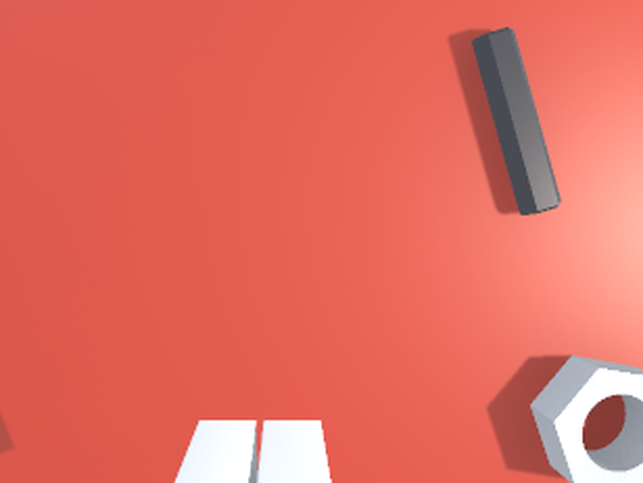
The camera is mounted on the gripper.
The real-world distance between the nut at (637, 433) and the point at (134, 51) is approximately 5 inches.
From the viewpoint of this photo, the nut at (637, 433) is 7 inches away.
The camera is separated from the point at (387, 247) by 7 inches.
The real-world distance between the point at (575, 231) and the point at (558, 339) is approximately 1 inch.
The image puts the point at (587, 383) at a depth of 6 inches.
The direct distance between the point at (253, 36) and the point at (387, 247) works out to 2 inches.
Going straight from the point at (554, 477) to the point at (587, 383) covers 1 inch.
